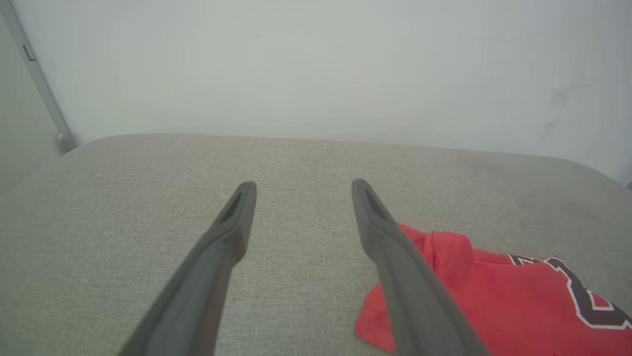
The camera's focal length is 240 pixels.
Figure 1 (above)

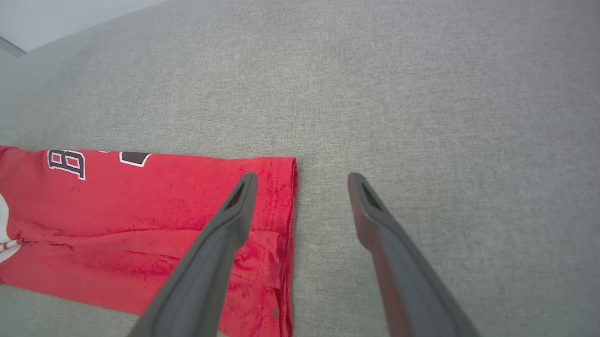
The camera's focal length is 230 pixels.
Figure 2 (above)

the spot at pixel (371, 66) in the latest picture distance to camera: 8.4 inches
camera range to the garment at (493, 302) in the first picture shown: 7.6 inches
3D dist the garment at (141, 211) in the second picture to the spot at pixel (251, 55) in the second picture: 7.6 inches
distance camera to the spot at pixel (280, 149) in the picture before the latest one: 17.6 inches
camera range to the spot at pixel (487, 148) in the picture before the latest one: 29.2 inches
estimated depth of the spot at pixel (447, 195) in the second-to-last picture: 13.8 inches
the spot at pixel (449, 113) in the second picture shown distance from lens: 7.2 inches
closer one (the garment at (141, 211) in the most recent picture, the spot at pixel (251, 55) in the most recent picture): the garment at (141, 211) in the most recent picture
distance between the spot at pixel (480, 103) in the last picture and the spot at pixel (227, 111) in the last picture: 8.7 inches
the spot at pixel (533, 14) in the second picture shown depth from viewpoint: 8.0 inches
